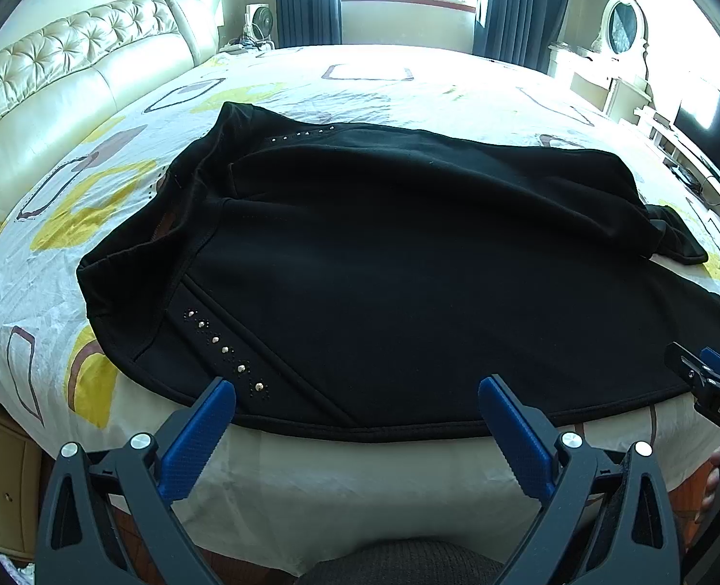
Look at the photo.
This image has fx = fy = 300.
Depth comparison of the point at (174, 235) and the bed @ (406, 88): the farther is the bed @ (406, 88).
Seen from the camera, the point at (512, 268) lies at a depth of 20.5 centimetres.
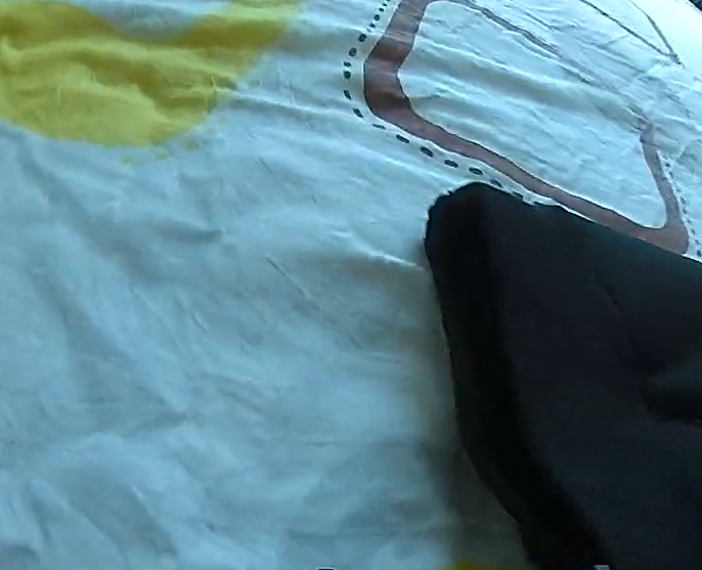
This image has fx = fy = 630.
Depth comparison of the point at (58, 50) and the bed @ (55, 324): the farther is the point at (58, 50).
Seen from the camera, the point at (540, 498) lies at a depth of 14.3 centimetres.
